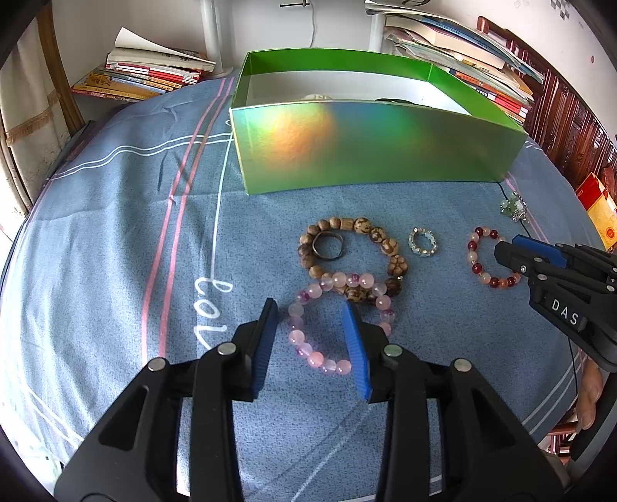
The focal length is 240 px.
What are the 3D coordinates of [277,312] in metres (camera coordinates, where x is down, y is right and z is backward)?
(0.035, -0.016, -0.120)

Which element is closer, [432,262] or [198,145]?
[432,262]

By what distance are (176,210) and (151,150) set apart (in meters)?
0.129

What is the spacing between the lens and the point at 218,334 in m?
0.120

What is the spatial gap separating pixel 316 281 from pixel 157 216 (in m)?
0.139

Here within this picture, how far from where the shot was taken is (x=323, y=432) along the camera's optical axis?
92 millimetres

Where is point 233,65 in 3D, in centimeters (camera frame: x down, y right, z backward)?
(-42.6, -17.8, -42.3)

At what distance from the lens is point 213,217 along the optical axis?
6.54 inches

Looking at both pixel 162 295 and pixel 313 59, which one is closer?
pixel 162 295

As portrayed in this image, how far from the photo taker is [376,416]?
0.314 ft

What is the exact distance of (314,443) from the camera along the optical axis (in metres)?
0.088

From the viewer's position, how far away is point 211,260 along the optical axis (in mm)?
146

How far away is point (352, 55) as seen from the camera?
239 millimetres

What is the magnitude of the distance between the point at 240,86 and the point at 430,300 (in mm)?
204

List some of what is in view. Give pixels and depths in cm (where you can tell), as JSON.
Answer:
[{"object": "dark ring", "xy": [327, 246]}, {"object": "crystal ring", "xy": [423, 241]}, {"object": "wooden bead bracelet", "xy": [387, 247]}, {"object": "pink bracelet", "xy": [304, 347]}, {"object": "red-and-peach bracelet", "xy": [473, 254]}, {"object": "green box", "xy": [385, 146], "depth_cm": 15.3}]

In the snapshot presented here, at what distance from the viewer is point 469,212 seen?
0.174 metres

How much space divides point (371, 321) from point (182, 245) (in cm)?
13.4
